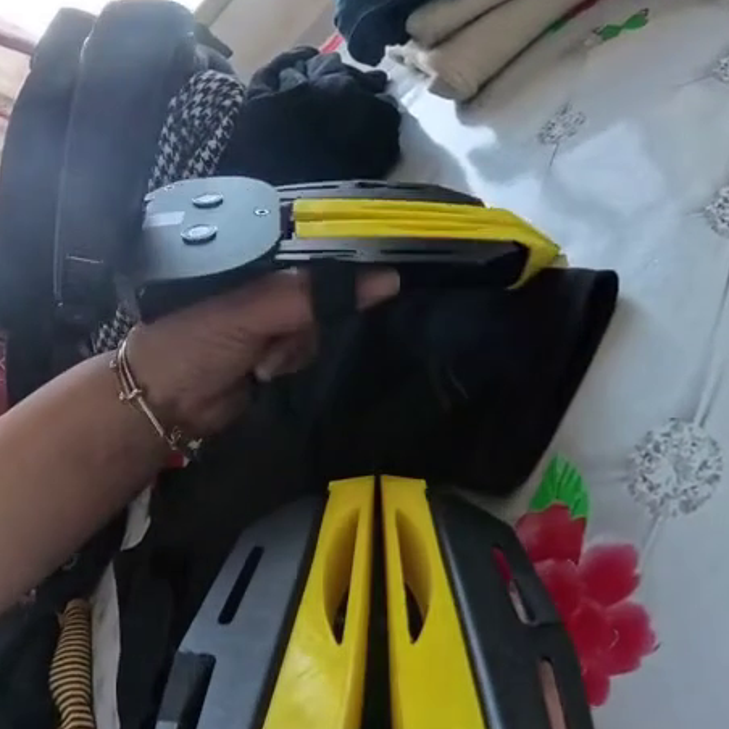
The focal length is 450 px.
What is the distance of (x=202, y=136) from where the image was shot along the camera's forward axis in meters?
0.462

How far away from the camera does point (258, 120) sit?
0.463m

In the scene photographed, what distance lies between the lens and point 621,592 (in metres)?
0.153

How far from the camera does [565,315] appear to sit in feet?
0.745

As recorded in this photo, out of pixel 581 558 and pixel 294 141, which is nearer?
pixel 581 558

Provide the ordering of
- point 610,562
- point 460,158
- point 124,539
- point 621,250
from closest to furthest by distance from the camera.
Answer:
point 610,562
point 621,250
point 460,158
point 124,539

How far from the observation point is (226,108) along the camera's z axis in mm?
453

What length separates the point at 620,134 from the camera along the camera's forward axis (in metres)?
0.277

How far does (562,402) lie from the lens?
8.62 inches

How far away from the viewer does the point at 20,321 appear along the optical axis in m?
0.509

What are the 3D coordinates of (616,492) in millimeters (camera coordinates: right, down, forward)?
(112, 50, 178)

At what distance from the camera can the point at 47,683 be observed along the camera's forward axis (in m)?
0.572

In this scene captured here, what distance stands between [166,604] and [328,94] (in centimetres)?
61.1

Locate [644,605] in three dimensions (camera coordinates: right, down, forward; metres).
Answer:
(0.115, 0.088, 0.144)

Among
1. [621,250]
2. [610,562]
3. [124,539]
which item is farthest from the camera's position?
[124,539]

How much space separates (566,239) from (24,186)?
556mm

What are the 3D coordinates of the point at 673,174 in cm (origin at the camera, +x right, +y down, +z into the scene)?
(17.8, -12.2, 22.9)

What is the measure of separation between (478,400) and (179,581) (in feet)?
1.390

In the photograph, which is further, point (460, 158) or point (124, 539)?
point (124, 539)

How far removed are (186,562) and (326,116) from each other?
1.727 feet

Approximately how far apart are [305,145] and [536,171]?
10.43 inches

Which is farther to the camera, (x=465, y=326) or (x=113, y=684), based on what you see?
(x=113, y=684)

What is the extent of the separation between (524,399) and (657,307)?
0.274 ft
